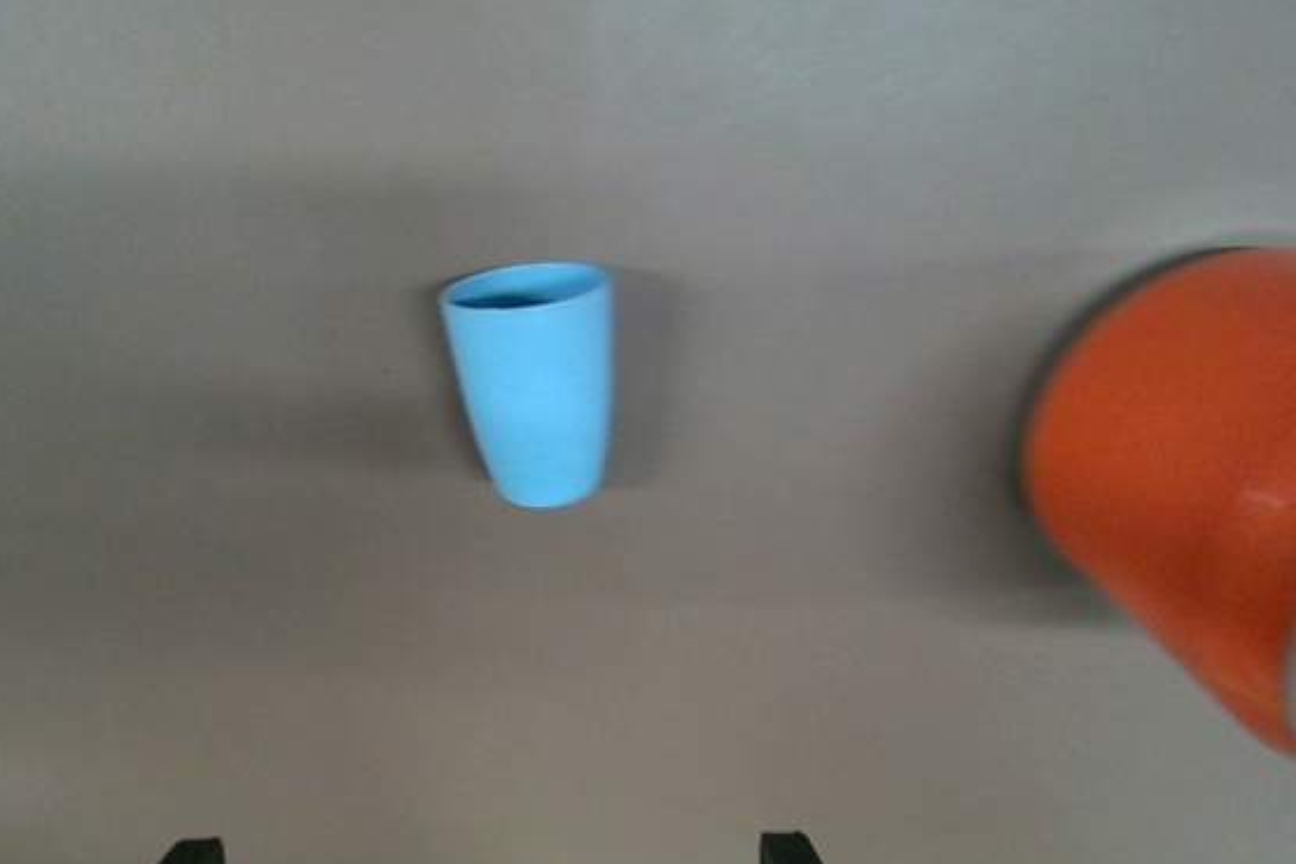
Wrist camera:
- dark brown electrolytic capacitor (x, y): not in this picture
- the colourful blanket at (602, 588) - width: can't see any colourful blanket
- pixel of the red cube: no red cube in view
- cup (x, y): (533, 384)
